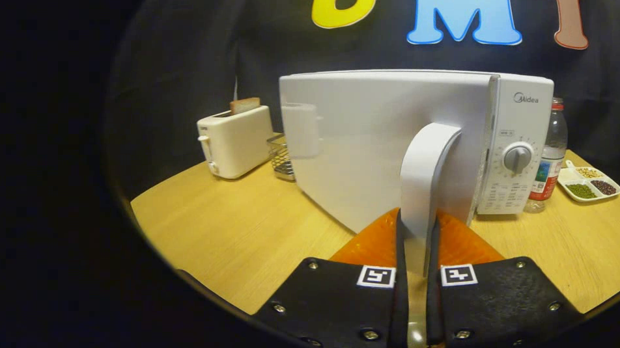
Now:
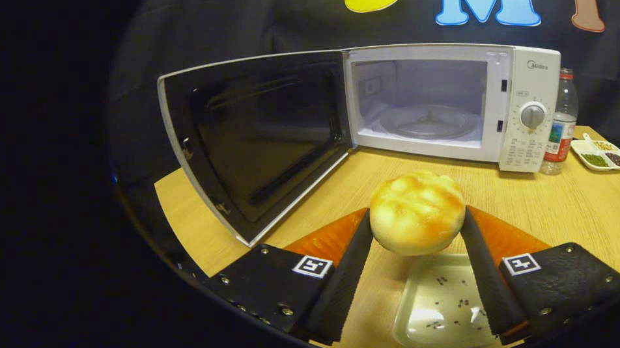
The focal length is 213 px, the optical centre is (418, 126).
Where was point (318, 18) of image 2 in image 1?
[284, 33]
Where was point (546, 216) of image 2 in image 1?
hidden
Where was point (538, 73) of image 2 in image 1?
[527, 107]
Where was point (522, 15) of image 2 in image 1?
[502, 33]
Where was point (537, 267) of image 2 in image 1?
on the gripper
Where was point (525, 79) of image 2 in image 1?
[510, 115]
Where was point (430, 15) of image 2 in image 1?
[402, 32]
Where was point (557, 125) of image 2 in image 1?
[544, 163]
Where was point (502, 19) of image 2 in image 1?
[479, 38]
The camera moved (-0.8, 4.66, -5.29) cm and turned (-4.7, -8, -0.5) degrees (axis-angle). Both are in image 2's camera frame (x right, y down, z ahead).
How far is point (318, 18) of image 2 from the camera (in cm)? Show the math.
Match in image 1: (284, 33)
Lens distortion: too large to triangulate
Depth by eye ≈ 72.6 cm
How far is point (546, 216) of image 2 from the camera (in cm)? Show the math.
Match in image 1: hidden, so can't triangulate
Depth by eye ≈ 24.3 cm
